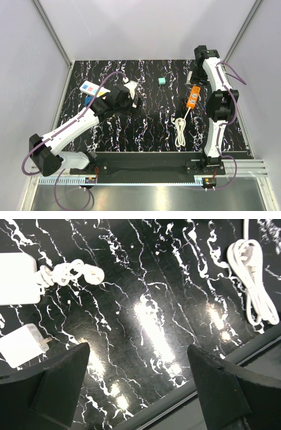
[request] With 4 centimetres more along my pointing direction, would I still be short of the small white charger near x=21, y=346? Answer in JSON.
[reply] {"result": true}
[request] How far across, left or right, is the small white charger near x=21, y=346 from the jaws? Measure in centimeters. Answer in JSON. Count right as positive.
[reply] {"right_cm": -19}
